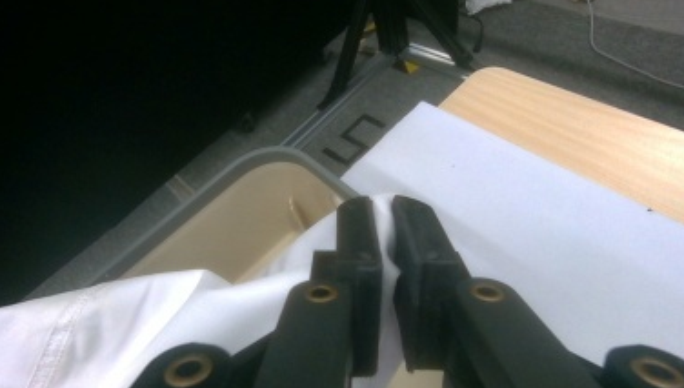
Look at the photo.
the spot at column 184, row 33 camera distance (metres):
1.053
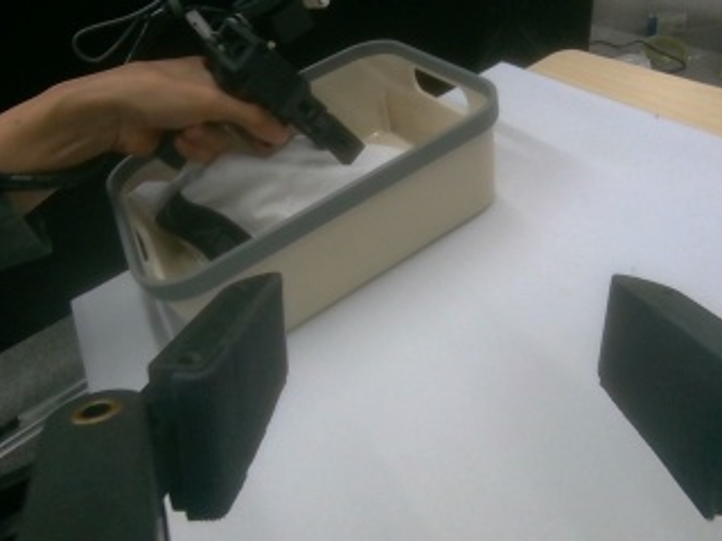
the bin at column 373, row 188 camera distance (metres):
0.305
